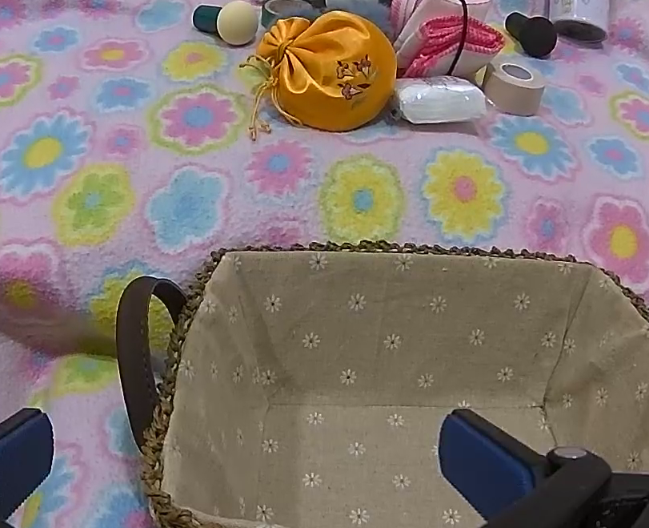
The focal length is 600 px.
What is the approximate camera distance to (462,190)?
354 millimetres

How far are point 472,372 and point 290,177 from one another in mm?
158

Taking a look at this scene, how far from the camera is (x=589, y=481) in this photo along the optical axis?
84mm

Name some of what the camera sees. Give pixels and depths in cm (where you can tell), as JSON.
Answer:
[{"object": "orange satin drawstring pouch", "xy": [329, 78], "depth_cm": 36.7}, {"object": "tape roll", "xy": [511, 87], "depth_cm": 41.1}, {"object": "black knob", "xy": [532, 34], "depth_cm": 49.7}, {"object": "beige-and-green sponge applicator", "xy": [230, 20], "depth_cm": 45.2}, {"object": "black band", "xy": [464, 27]}, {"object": "white wrapped pack", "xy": [442, 102], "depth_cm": 37.9}]

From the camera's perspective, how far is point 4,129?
36.3cm

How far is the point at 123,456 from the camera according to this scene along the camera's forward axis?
0.288 meters

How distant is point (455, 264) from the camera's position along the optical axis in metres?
0.325

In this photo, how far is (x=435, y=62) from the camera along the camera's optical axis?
40.0 cm

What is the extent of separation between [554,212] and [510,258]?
0.052 metres

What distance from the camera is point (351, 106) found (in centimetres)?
37.4

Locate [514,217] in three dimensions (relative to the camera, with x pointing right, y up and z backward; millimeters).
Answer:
(116, 28, -348)

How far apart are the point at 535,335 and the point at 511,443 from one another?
0.784 ft

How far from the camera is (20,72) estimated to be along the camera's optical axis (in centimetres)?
40.4

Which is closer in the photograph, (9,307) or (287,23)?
(9,307)

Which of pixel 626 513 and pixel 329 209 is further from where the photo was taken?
pixel 329 209

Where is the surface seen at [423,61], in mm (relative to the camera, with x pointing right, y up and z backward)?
(72, 141, -397)

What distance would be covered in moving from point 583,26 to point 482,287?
0.355 metres

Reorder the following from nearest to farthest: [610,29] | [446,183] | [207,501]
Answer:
[207,501] → [446,183] → [610,29]
